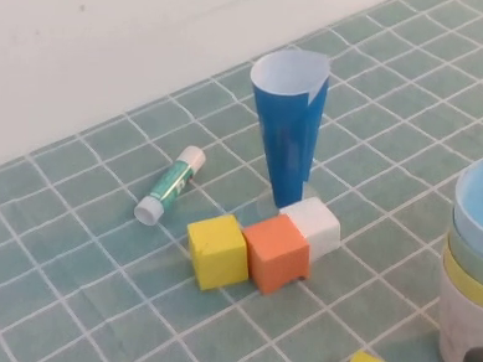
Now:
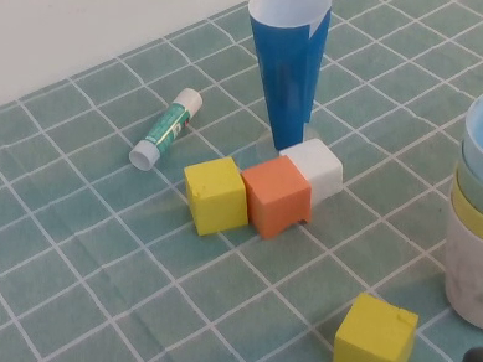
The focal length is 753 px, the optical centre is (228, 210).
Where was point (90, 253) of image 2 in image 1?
[95, 307]
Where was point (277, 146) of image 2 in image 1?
[277, 204]
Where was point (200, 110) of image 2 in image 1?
[203, 167]
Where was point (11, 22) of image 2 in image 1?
[23, 82]
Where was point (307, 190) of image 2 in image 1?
[305, 247]
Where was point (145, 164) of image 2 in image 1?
[150, 219]
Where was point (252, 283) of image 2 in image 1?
[252, 338]
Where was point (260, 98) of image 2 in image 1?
[261, 155]
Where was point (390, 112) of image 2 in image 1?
[386, 170]
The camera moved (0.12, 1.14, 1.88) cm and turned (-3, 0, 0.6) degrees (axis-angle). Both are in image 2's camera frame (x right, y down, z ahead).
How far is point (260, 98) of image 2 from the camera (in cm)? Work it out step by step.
Same point in image 1: (261, 155)
Lens distortion: small
Corrected for the turn = (261, 155) rotated by (3, 0, -0.6) degrees = (260, 115)
Shift in y = 115 - 98 = 17 px
Pixels from centre = 115 - 210 = -95 px
Depth = (focal length * move down - pixels from centre * move ahead) / shift = (753 * 1.14 - (-95) * 1.88) / 17 = (858.42 - (-178.6)) / 17 = 1037.02 / 17 = 61.0 cm
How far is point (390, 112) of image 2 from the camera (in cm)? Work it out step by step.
Same point in image 1: (386, 170)
Lens distortion: small
Corrected for the turn = (386, 170) rotated by (3, 0, -0.6) degrees = (386, 129)
Shift in y = 129 - 112 = 17 px
Pixels from centre = 129 - 210 = -81 px
Depth = (focal length * move down - pixels from centre * move ahead) / shift = (753 * 1.14 - (-81) * 1.88) / 17 = (858.42 - (-152.28)) / 17 = 1010.7 / 17 = 59.5 cm
